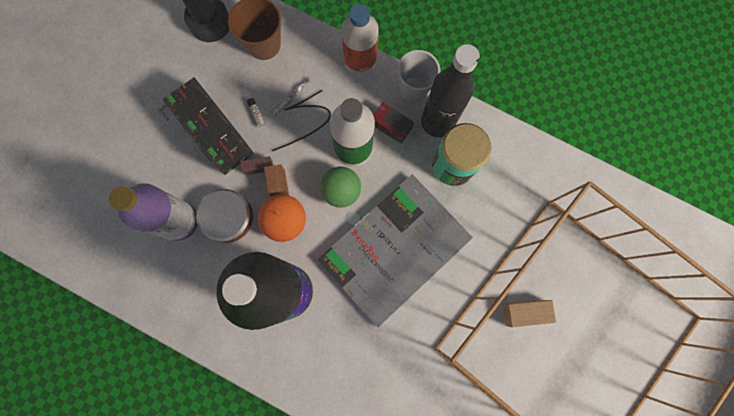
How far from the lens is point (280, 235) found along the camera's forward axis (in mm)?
735

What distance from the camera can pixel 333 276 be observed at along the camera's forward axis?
0.763m

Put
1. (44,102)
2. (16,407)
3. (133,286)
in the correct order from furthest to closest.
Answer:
(16,407) > (44,102) > (133,286)

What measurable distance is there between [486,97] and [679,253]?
1140mm

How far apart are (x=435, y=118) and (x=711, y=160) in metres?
1.423

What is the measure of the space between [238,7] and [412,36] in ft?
3.480

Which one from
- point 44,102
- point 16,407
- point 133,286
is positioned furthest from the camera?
point 16,407

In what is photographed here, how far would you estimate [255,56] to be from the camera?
0.835 m

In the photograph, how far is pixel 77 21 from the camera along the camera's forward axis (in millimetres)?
855

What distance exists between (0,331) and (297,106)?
1.387 m

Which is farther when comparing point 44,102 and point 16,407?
point 16,407

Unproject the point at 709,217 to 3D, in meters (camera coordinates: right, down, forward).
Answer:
(0.577, 0.017, 0.808)

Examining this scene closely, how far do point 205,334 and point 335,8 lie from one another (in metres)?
1.363

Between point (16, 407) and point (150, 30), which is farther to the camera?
point (16, 407)

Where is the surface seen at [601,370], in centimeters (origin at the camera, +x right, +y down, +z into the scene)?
(37.2, 25.8, 76.1)

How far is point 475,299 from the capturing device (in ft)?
2.529

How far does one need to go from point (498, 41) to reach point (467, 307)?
1.271 m

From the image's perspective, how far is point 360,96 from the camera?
837mm

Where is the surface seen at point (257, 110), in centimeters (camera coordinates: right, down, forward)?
(-18.6, -16.6, 81.7)

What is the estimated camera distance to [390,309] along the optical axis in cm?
75.5

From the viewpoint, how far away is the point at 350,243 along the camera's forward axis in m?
0.773

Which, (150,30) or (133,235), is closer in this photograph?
(133,235)

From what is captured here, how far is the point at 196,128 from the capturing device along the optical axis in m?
0.746
